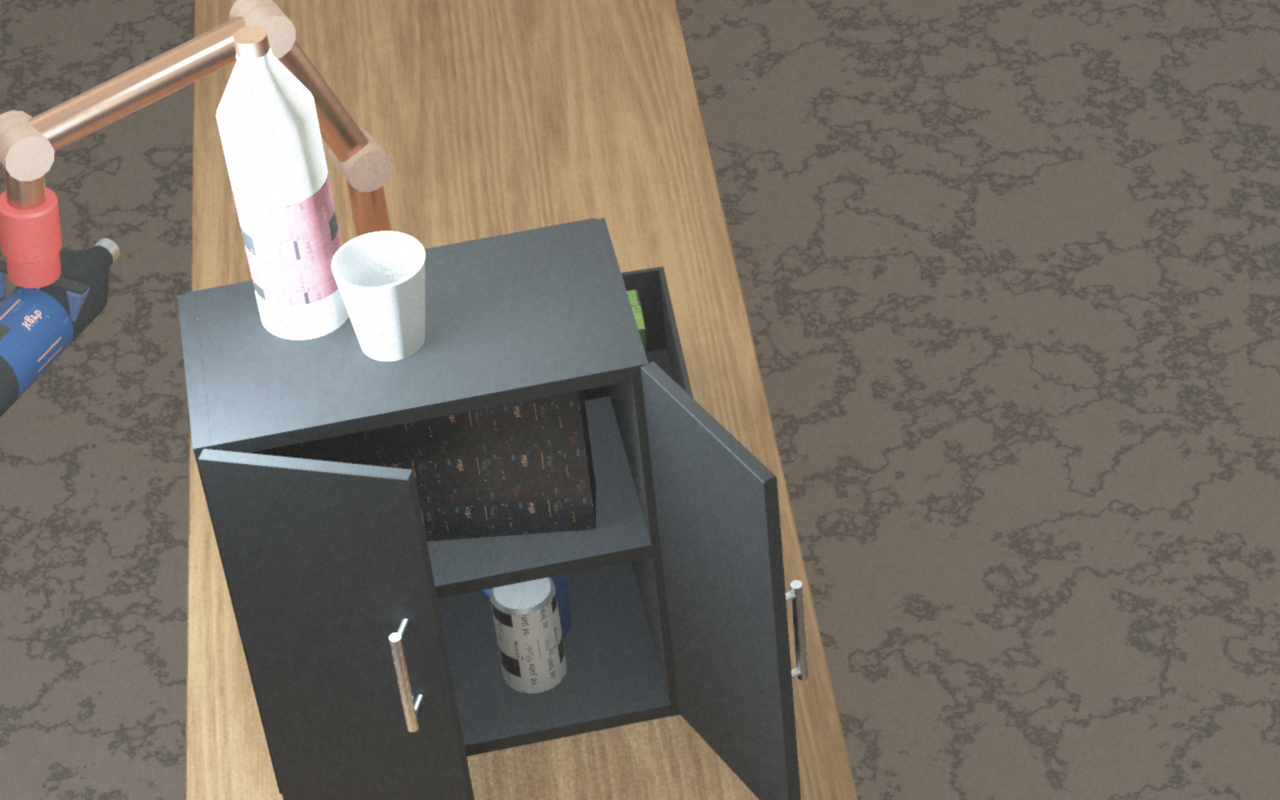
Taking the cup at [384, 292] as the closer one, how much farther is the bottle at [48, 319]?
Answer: 0.63 meters
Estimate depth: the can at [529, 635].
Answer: 2.88 meters
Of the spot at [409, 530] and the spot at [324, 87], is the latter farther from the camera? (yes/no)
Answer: yes
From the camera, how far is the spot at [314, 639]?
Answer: 2.70 meters
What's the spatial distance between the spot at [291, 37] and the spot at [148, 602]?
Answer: 1.17 meters
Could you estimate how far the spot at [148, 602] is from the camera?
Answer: 4.08 meters
